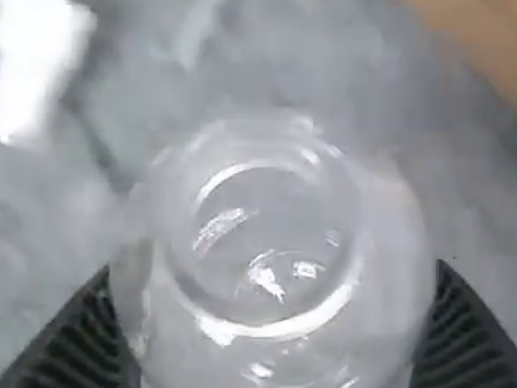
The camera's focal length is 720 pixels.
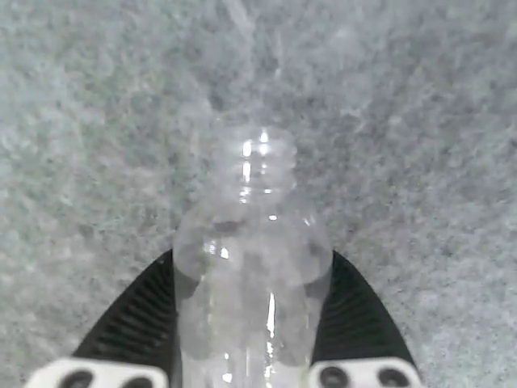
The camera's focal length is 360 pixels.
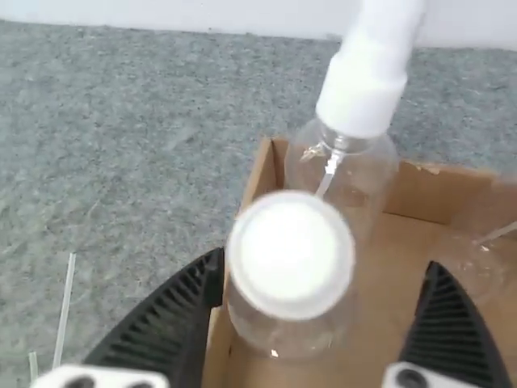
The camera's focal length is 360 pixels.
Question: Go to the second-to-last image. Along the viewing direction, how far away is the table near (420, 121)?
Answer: It's about 107 millimeters away.

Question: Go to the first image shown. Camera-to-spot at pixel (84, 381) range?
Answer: Roughly 100 millimeters.

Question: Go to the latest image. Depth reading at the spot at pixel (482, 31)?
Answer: Maybe 278 millimeters.

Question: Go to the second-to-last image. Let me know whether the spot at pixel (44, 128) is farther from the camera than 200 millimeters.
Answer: no

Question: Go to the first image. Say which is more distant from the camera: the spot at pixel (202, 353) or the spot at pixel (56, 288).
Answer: the spot at pixel (56, 288)

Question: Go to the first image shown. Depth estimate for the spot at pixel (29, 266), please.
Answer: I'd estimate 221 millimeters.

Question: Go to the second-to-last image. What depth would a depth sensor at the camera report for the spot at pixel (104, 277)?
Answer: The depth is 123 millimeters.

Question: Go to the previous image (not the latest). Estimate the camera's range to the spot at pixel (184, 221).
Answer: Around 115 millimeters.

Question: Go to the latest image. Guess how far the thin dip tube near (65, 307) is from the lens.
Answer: 201 millimeters, roughly.

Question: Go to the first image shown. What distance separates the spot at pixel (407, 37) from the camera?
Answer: Approximately 212 millimeters.

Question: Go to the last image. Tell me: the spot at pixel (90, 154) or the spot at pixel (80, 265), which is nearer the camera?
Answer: The spot at pixel (80, 265), I think.

